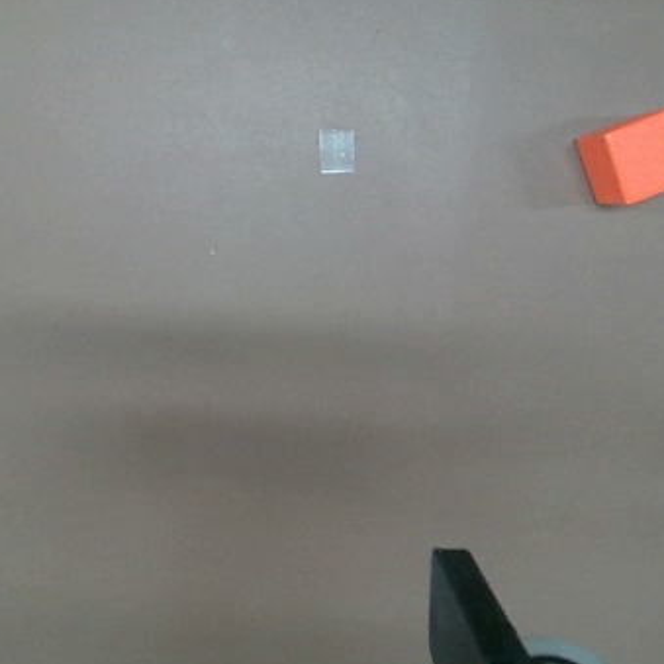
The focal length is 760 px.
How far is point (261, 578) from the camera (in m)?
0.567
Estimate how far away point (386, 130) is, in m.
0.527
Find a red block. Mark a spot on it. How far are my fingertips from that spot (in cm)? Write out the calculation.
Where the fingertips would meet: at (209, 565), depth ≈ 16.4 cm
Red block: at (639, 157), depth ≈ 48.7 cm
Forward = object depth - fingertip depth = 48.7 - 16.4 = 32.3 cm
Right of the fingertips ≈ 25.7 cm
Down from the fingertips ≈ -14.0 cm
Distance = √(forward² + right² + down²) = √(32.3² + 25.7² + (-14.0)²) = 43.6 cm
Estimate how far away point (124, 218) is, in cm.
53.8
